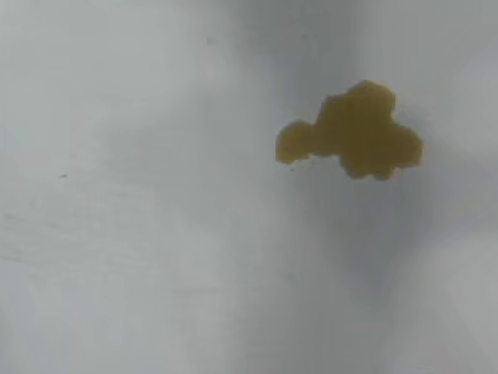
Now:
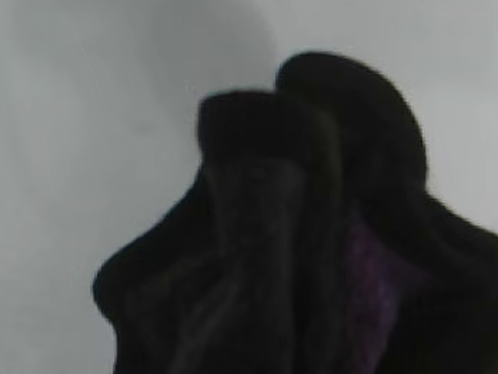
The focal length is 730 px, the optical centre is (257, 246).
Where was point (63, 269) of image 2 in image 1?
[159, 166]
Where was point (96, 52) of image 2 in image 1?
[152, 7]
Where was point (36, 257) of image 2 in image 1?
[141, 163]
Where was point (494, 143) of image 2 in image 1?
out of view
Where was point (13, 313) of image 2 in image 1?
[135, 206]
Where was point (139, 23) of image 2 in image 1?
out of view
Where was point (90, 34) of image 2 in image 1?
out of view
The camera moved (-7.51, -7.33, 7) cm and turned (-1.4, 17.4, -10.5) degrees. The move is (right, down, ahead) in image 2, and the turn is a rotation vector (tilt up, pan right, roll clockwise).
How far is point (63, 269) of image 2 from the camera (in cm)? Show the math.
In image 1: (159, 166)
Lens distortion: small
Corrected for the turn = (159, 166) rotated by (1.4, -17.4, 10.5) degrees = (-63, 100)
Disparity in y = 100 - 269 = -169 px
Pixels from centre = 100 - 246 = -146 px
Depth = (focal length * move down - pixels from centre * move ahead) / disparity = (730 * (-7.33) - (-146) * 7) / (-169) = (-5350.9 - (-1022)) / (-169) = -4328.9 / (-169) = 25.6 cm
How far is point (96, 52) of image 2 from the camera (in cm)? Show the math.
In image 1: (152, 7)
Lens distortion: small
Corrected for the turn = (152, 7) rotated by (1.4, -17.4, 10.5) degrees = (-39, -73)
Disparity in x = -39 - 96 = -135 px
Pixels from centre = -39 - 257 = -296 px
Depth = (focal length * move right - pixels from centre * move ahead) / disparity = (730 * (-7.51) - (-296) * 7) / (-135) = (-5482.3 - (-2072)) / (-135) = -3410.3 / (-135) = 25.3 cm
